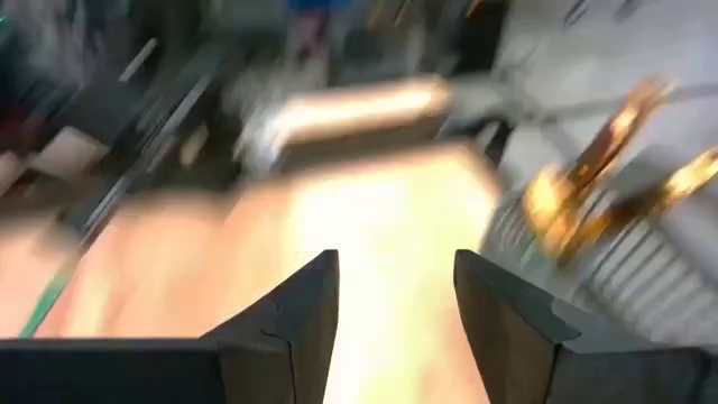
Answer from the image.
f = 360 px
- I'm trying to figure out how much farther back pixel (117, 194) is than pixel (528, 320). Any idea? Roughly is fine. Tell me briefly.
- The gap is 8 inches.
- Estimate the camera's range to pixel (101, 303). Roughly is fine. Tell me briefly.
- Maybe 16 inches.
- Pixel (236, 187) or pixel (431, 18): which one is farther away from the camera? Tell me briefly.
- I think pixel (431, 18).
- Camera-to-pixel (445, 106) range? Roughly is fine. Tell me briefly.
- Around 27 inches.
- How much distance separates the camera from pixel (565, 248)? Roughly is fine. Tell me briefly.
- Its depth is about 11 inches.
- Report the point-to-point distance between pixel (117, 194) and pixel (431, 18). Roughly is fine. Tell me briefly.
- roughly 90 inches
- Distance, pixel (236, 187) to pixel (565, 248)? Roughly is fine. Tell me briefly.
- Around 17 inches.
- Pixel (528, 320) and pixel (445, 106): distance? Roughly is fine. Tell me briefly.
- Best guess: 26 inches.
